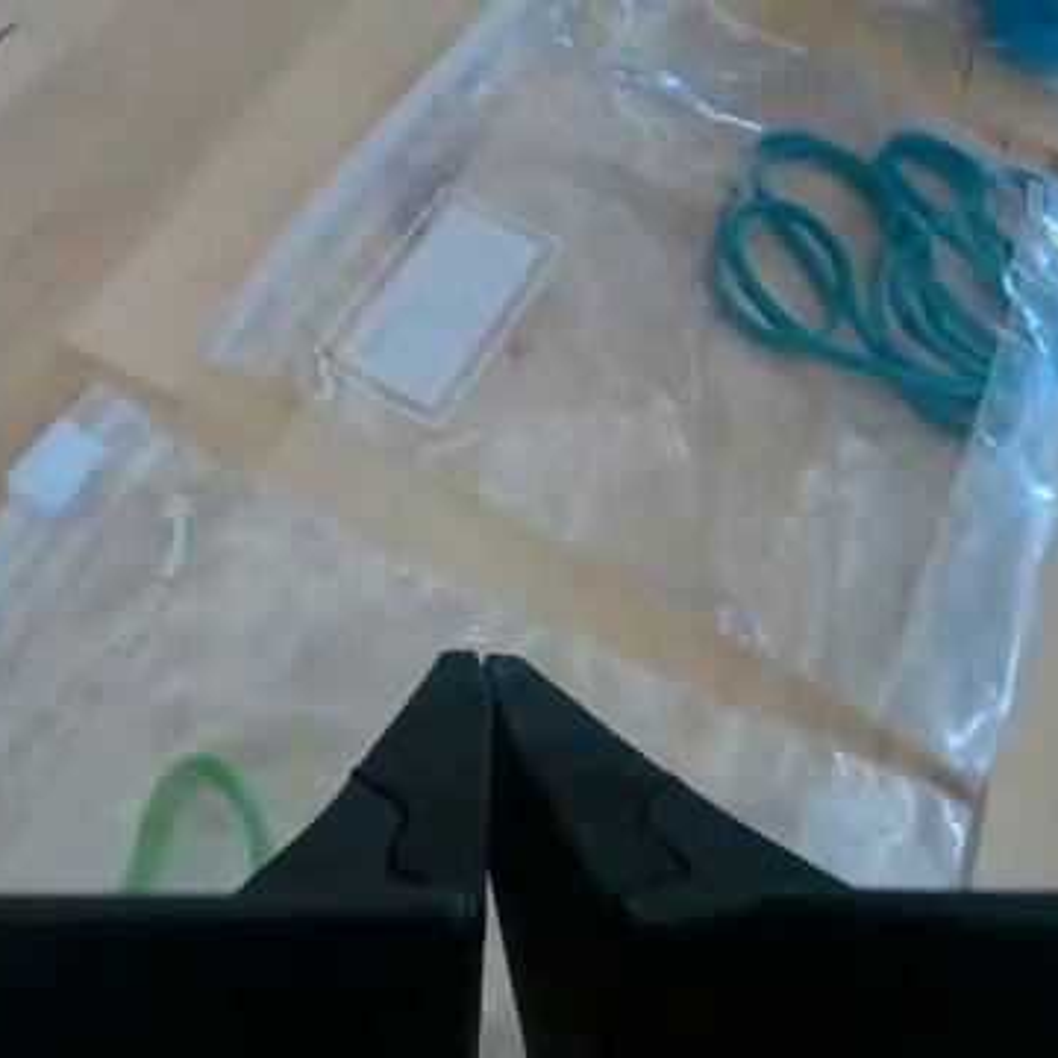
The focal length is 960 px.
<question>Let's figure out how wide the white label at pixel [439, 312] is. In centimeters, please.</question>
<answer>2.4 centimeters</answer>
